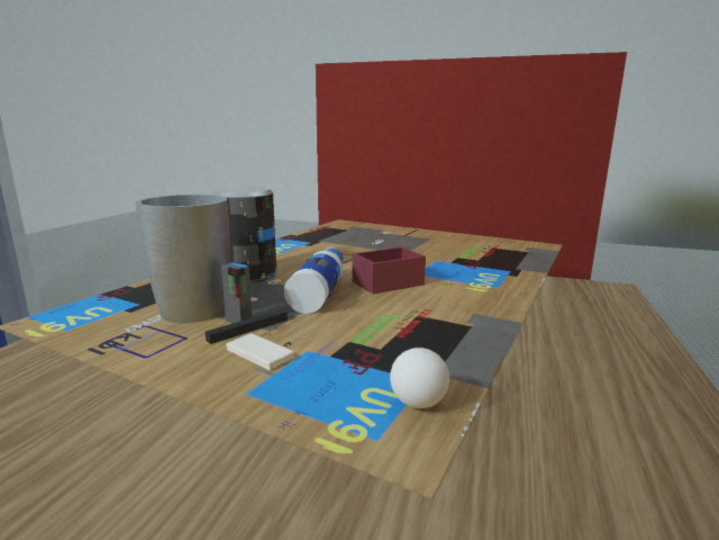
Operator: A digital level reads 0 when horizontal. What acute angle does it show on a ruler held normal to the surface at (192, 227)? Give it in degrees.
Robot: 1
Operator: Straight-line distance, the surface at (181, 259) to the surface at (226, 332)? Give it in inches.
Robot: 3.1
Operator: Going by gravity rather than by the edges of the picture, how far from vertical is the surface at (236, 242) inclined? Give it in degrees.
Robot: 0
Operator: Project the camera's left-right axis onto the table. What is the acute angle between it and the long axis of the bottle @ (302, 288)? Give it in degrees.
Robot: 81
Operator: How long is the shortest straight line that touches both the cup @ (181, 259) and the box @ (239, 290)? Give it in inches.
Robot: 0.4
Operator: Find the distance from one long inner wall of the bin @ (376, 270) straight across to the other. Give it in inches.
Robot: 1.8
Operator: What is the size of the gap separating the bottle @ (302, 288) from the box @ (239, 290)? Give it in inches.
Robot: 1.5
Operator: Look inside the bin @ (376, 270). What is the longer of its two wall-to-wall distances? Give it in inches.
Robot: 2.6
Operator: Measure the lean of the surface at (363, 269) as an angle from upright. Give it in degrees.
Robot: 0
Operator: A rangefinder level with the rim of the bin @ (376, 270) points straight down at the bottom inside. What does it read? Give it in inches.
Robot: 1.3
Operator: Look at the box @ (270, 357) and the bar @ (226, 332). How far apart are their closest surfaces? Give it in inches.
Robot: 0.6
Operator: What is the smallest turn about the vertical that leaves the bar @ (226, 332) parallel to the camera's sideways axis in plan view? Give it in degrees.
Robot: 42
